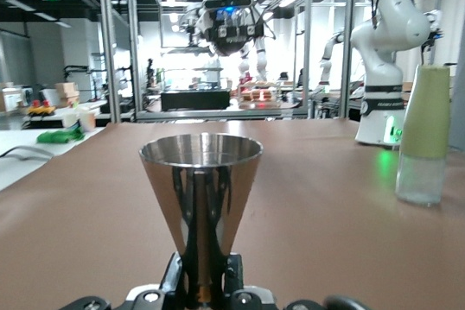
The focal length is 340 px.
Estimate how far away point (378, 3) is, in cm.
90.0
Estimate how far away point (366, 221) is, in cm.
51.3
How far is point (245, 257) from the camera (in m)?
0.417
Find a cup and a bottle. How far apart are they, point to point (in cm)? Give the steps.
Cup: pixel (200, 193), depth ≈ 11.4 cm
Bottle: pixel (424, 132), depth ≈ 54.7 cm
Gap across the image ≈ 33.9 cm
Depth gap = 54.7 - 11.4 = 43.3 cm
Total distance = √(gap across the image² + depth gap²) = √(33.9² + 43.3²) = 55.0 cm
